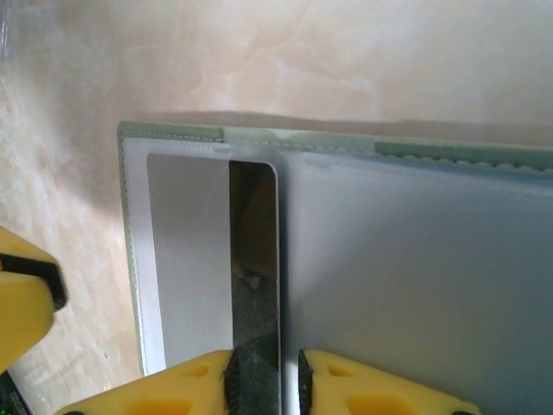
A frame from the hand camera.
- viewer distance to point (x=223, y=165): 111 millimeters
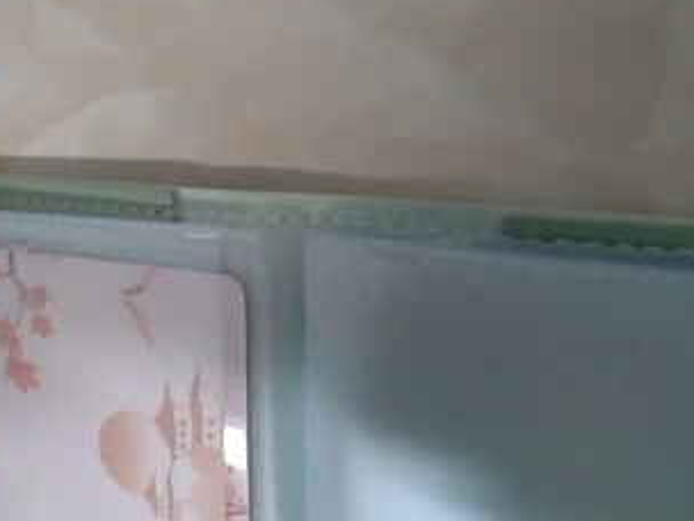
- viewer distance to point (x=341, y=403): 115 millimeters
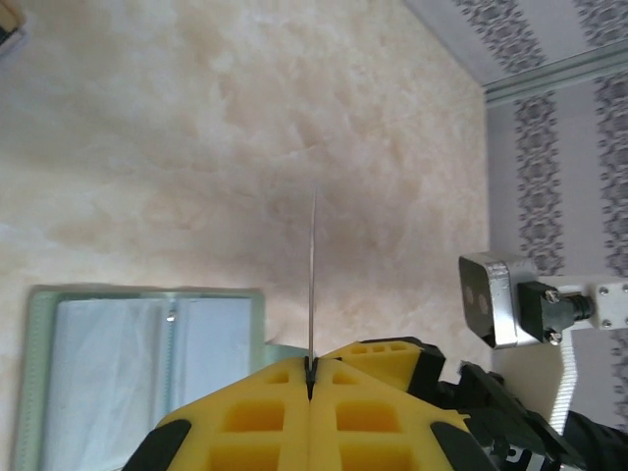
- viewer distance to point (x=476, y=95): 723 millimeters
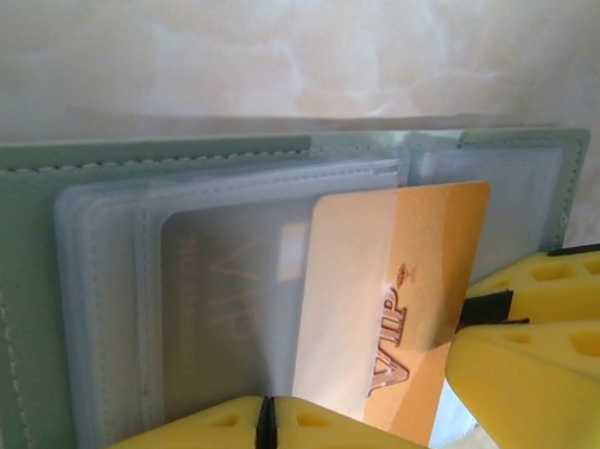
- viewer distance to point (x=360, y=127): 99 millimeters
